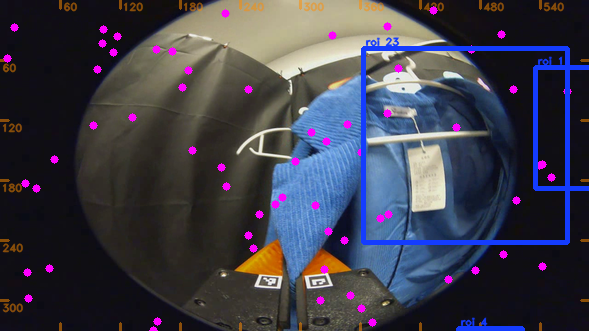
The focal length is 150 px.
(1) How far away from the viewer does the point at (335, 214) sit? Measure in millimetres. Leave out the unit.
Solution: 99
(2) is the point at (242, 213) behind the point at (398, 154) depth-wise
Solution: Yep.
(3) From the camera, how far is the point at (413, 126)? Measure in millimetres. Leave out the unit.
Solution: 136
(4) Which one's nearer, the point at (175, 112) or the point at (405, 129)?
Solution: point at (405, 129)
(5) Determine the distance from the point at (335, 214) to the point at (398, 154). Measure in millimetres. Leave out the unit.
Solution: 118
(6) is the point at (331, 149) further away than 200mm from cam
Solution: Nope.
